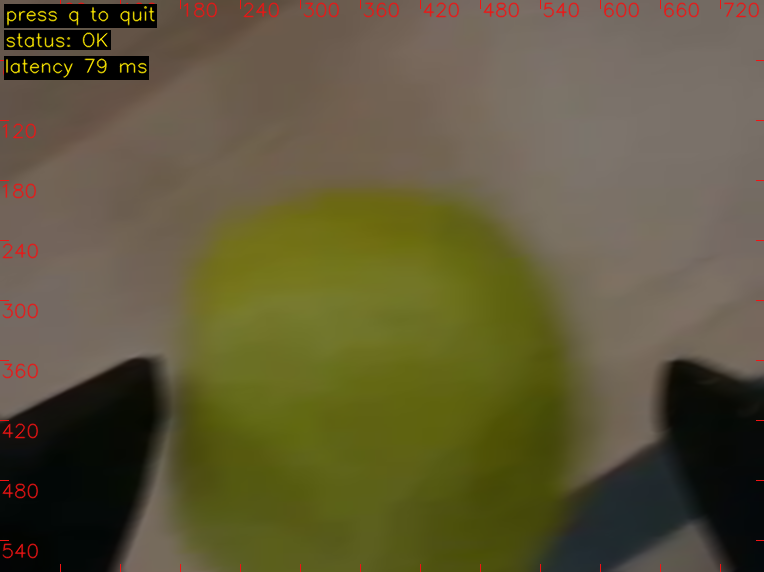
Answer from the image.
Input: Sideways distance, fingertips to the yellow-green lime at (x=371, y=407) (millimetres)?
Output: Left 8 mm.
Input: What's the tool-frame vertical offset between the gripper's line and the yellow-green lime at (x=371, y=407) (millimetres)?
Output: Down 5 mm.
